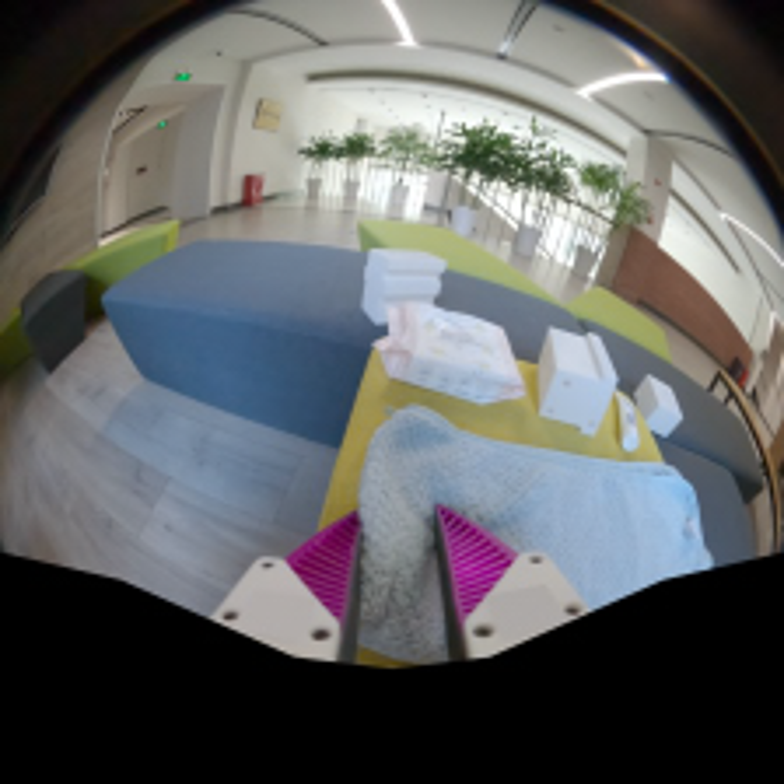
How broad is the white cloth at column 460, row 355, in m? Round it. 0.14 metres.
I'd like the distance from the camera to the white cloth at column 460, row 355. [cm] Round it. 30 centimetres.
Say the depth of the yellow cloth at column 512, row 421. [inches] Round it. 12 inches.
